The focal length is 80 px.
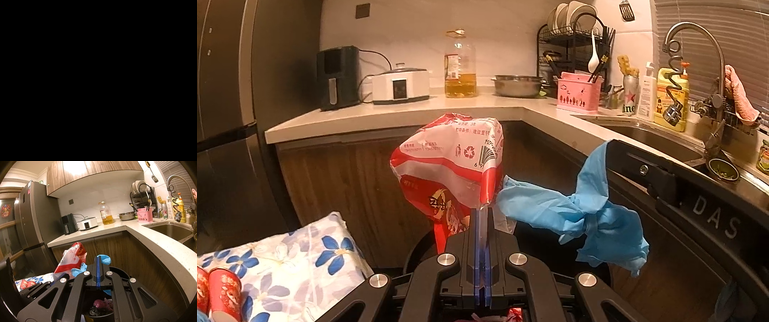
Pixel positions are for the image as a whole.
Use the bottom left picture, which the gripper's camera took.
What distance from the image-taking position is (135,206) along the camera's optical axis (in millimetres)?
1063

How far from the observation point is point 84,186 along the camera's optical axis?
1.025 metres

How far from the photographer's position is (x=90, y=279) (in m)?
0.076

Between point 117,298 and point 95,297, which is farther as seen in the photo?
point 95,297

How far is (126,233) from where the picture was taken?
699 mm

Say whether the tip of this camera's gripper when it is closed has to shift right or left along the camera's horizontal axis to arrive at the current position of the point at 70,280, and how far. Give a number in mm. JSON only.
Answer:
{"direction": "left", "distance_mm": 33}

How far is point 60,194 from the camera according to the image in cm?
100.8

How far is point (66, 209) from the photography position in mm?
1220

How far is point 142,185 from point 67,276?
3.721ft

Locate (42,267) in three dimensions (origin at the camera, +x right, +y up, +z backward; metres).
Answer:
(-0.810, -0.407, -0.835)

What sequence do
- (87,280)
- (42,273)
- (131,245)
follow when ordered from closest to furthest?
1. (87,280)
2. (131,245)
3. (42,273)

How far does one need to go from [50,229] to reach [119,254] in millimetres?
992

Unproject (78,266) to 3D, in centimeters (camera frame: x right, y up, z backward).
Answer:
(-4.8, -6.6, -17.8)

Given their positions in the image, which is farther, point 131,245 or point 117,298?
point 131,245

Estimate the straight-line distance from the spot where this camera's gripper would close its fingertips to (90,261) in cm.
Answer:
75.2

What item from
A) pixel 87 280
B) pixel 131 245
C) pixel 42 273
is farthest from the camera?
pixel 42 273

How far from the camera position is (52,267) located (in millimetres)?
819

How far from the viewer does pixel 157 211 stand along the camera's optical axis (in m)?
0.663

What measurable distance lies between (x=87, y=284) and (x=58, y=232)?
1.244m

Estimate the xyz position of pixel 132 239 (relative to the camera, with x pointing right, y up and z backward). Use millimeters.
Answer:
(309, 2, -622)

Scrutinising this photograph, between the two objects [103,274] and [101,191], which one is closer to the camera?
[103,274]

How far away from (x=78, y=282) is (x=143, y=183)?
113.1 cm

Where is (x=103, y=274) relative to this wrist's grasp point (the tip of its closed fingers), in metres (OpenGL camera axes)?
(0.006, -0.004, 0.047)

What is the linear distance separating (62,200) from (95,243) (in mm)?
1099

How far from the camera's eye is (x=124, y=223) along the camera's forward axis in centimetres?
78.0

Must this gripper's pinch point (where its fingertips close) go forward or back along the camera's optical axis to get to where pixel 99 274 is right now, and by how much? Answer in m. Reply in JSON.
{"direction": "back", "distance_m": 0.048}

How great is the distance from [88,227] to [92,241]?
0.870 feet
